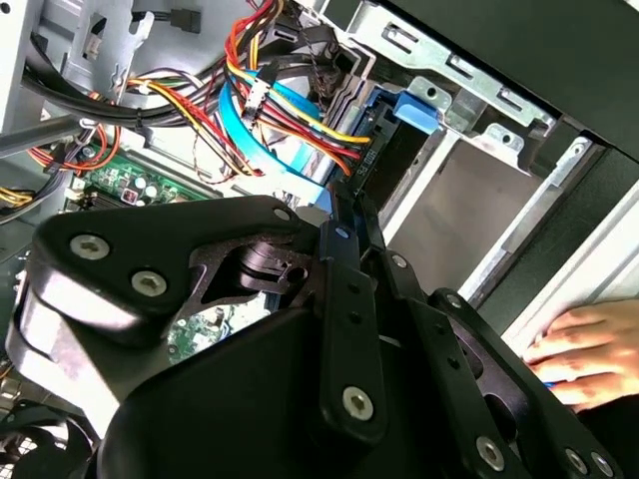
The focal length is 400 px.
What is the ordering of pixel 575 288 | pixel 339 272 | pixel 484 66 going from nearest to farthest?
1. pixel 339 272
2. pixel 484 66
3. pixel 575 288

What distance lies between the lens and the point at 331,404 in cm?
6.2

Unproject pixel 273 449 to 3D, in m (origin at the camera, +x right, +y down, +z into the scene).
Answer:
(-0.007, 0.032, 0.060)

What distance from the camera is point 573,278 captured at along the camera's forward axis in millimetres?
367

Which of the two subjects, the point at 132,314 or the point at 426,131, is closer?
the point at 132,314

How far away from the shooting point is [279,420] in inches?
2.54

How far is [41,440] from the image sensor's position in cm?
31.5

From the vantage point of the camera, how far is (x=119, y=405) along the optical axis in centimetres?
6.0

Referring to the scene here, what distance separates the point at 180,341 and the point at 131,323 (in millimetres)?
327

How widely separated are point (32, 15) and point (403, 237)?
0.853 ft

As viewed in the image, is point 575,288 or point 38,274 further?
point 575,288

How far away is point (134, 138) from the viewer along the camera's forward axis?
0.963 ft

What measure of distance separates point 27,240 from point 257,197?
288mm

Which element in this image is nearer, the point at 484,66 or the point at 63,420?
the point at 484,66

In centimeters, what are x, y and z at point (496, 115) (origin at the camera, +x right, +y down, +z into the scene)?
(6.9, -4.7, 15.1)

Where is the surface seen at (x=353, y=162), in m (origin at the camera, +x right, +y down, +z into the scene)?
(0.014, -0.030, 0.157)

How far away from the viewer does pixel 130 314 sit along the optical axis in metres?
0.065

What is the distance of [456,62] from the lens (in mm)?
133

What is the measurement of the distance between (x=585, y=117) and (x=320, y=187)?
97 millimetres

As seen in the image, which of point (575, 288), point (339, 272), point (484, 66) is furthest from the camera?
point (575, 288)

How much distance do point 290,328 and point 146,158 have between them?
26.7cm

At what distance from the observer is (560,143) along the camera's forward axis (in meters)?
0.145

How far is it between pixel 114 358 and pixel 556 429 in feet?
0.298
